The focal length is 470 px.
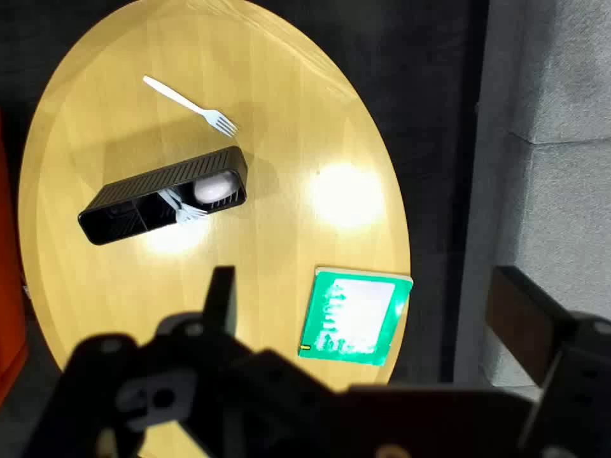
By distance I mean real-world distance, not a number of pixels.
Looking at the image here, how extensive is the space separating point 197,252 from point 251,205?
144 millimetres

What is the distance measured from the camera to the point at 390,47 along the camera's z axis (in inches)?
49.67

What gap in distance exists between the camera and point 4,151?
1216 millimetres

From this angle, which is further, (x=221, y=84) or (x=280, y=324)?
(x=280, y=324)

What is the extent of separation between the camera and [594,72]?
0.84 m

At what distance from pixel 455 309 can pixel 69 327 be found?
1287mm

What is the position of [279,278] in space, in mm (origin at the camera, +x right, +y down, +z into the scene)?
(-54, 100, 939)

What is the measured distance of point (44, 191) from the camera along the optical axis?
77.6 cm

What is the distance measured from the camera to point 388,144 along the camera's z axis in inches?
54.72

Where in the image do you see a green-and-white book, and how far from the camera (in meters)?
(351,316), 0.988 meters

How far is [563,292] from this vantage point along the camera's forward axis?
1068mm

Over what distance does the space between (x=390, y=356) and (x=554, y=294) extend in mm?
383

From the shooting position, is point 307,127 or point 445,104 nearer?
point 307,127

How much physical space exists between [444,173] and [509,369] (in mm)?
582

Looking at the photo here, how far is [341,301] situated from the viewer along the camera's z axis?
3.174ft

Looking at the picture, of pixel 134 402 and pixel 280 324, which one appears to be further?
pixel 280 324

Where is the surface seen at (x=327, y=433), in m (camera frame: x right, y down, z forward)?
(0.003, 0.032, 0.074)

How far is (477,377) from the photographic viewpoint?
4.622 ft
